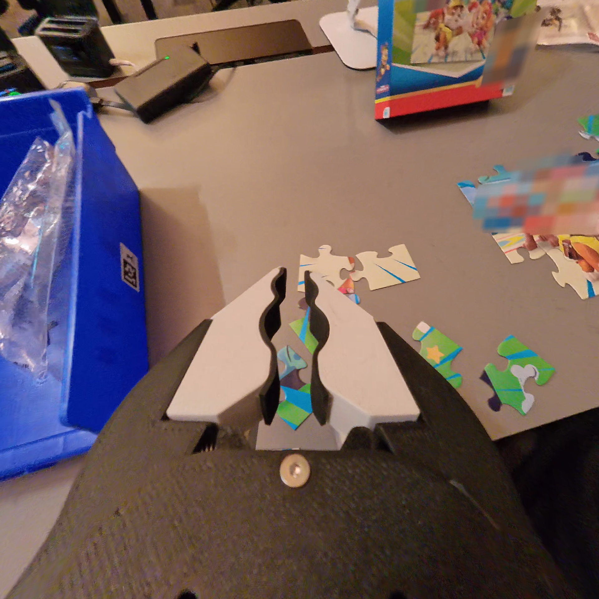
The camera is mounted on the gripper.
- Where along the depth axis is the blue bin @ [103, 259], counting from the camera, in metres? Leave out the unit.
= 0.193
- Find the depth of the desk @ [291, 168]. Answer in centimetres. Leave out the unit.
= 32.6
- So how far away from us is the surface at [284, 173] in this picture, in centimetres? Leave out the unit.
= 32.2
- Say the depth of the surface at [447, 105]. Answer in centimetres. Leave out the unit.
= 33.3
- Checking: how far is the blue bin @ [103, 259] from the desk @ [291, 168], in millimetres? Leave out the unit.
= 238
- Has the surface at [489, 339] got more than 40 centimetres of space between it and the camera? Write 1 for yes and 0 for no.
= 0
